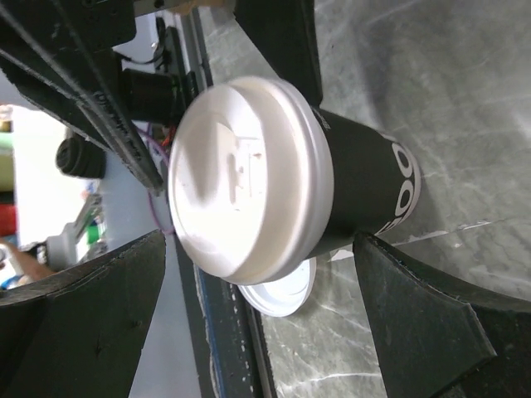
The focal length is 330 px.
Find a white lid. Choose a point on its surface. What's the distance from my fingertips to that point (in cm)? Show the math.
Where the fingertips would meet: pixel (259, 237), depth ≈ 14.9 cm
White lid: pixel (251, 173), depth ≈ 11.2 cm
Ahead = object depth - fingertip depth = 11.2 - 14.9 = -3.7 cm
Right of the fingertips ≈ -0.1 cm
Down from the fingertips ≈ -2.6 cm
Total distance = √(ahead² + right² + down²) = √((-3.7)² + (-0.1)² + (-2.6)²) = 4.5 cm
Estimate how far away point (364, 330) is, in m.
0.221
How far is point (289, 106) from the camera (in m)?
0.113
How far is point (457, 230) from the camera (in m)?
0.174
